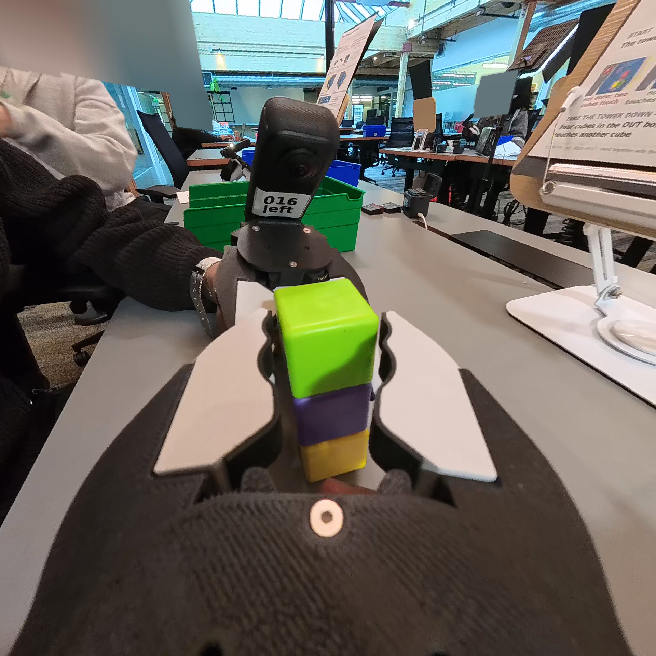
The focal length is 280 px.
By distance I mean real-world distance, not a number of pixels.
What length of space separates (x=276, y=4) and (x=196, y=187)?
275.45 inches

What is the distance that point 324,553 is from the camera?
46 mm

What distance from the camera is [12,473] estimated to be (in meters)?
0.219

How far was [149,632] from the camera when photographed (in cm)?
3.8

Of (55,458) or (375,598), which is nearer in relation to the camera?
(375,598)

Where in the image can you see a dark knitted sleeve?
(135, 247)

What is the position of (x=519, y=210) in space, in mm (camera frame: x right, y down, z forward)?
(2114, -1296, 3039)

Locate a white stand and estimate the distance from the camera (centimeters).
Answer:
(585,312), 33.1 centimeters

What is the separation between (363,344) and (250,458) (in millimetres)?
70

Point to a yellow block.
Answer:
(332,454)

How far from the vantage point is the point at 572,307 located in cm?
34.2

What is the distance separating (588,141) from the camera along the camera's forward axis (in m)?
0.237

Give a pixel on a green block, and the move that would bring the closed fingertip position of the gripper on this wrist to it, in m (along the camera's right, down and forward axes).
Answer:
[328, 341], offset (0.000, 0.013, -0.028)

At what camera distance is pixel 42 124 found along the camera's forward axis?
598 millimetres

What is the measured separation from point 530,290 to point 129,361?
508mm

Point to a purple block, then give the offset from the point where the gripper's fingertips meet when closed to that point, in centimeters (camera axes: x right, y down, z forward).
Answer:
[331,413], offset (0.2, 5.1, -0.4)

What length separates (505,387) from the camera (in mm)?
247

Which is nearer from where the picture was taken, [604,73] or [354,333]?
[354,333]

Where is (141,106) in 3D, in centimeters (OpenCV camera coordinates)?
(-292.0, -348.3, 432.0)

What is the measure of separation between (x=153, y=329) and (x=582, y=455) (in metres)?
0.418

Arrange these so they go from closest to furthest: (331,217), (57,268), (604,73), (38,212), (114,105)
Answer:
(604,73)
(38,212)
(57,268)
(331,217)
(114,105)

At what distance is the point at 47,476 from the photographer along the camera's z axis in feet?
0.624
